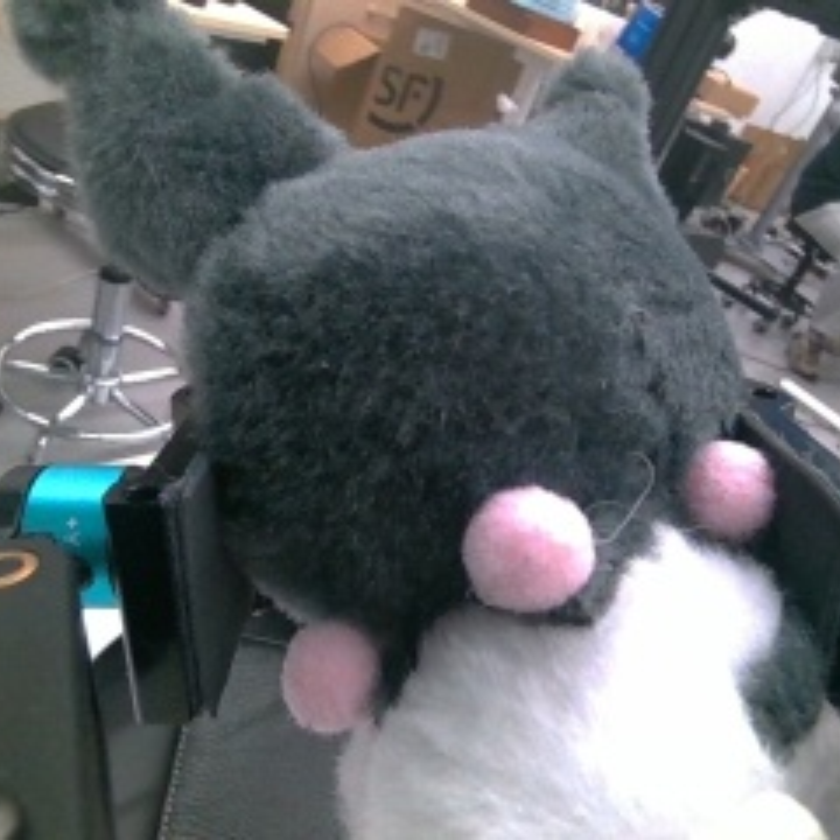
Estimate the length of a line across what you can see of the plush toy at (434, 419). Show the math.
Real size ~ 6.2 cm
Edge pixels: (220, 494), (722, 319)
Size in pixels = sqrt((722 - 220)**2 + (494 - 319)**2) = 532 px
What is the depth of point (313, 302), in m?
0.078
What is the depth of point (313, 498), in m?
0.082
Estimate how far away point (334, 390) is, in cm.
7.9
